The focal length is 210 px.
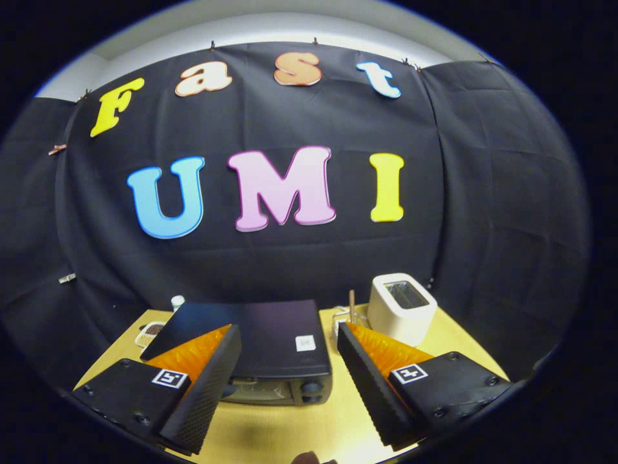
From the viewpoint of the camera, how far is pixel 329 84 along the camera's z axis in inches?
28.24

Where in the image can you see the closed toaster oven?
(274, 351)

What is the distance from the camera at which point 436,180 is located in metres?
0.92

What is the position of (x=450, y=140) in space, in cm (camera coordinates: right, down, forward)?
(75.7, -55.6, 82.1)

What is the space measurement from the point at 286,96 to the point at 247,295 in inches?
38.42

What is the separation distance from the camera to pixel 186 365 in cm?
7.5

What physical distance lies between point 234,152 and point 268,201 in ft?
0.84

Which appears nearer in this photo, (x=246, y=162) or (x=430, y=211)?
(x=246, y=162)

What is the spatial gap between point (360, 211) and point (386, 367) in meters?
0.81

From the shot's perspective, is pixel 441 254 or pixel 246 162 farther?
pixel 441 254

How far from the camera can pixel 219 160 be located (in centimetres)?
70.2

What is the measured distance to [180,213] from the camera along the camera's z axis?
709 mm

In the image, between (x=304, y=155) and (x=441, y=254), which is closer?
(x=304, y=155)

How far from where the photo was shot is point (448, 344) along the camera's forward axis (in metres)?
0.38

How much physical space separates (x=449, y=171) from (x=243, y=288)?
1183 millimetres

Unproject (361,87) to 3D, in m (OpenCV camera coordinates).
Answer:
(0.268, -0.778, 0.748)

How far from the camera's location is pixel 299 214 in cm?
80.3

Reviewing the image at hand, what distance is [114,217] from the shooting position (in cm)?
62.6
